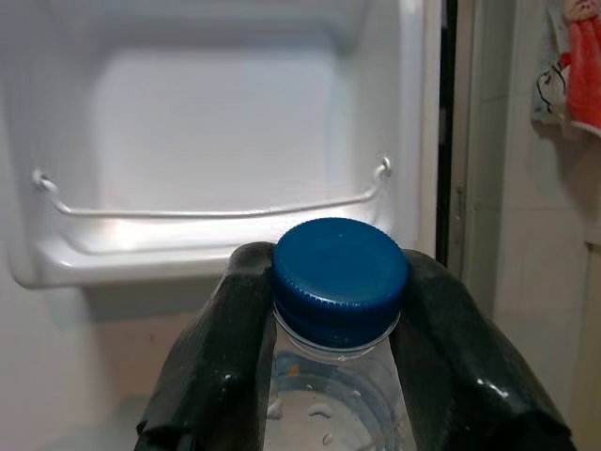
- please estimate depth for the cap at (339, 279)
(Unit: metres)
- 0.076 m
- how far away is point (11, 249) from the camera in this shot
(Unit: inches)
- 7.4 in
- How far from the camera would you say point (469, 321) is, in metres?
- 0.067 m
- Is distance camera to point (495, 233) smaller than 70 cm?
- No
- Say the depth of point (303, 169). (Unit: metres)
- 0.239 m
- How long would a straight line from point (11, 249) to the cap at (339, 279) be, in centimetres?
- 18.7 cm
